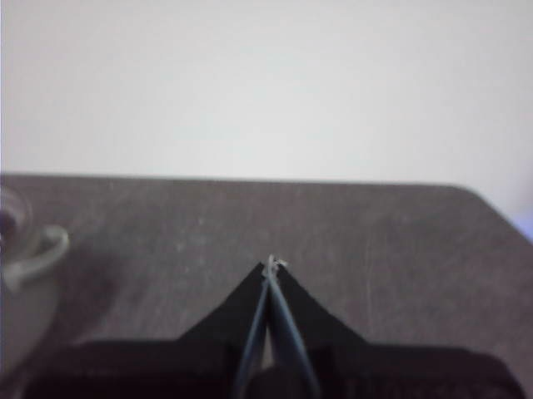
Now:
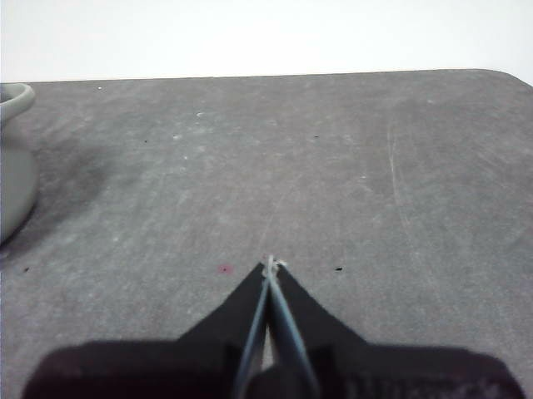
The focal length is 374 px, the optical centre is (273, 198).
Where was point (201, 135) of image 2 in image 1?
[201, 245]
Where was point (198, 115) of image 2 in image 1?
[200, 222]
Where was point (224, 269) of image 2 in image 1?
out of view
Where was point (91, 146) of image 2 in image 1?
[102, 253]
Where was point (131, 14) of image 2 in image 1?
[147, 125]
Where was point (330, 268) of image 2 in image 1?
out of view
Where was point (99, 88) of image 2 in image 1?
[111, 185]
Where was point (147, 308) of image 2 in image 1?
out of view
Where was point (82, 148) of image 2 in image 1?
[95, 255]
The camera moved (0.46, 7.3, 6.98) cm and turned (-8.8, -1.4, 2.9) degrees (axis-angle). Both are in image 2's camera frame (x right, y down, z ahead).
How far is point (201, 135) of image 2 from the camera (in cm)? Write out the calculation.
Same point in image 1: (201, 245)
Lens distortion: small
Corrected for the turn = (201, 245) rotated by (8.8, 1.4, -2.9) degrees = (212, 191)
Shift in y = 191 - 135 = 56 px
Pixels from centre = 191 - 198 = -7 px
Depth = (focal length * move down - pixels from centre * move ahead) / shift = (374 * 7.3 - (-7) * 6.98) / 56 = (2730.2 - (-48.86)) / 56 = 2779.06 / 56 = 49.6 cm
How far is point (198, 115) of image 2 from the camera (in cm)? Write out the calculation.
Same point in image 1: (200, 222)
Lens distortion: small
Corrected for the turn = (200, 222) rotated by (8.8, 1.4, -2.9) degrees = (209, 168)
Shift in y = 168 - 115 = 53 px
Pixels from centre = 168 - 198 = -30 px
Depth = (focal length * move down - pixels from centre * move ahead) / shift = (374 * 7.3 - (-30) * 6.98) / 53 = (2730.2 - (-209.4)) / 53 = 2939.6 / 53 = 55.5 cm
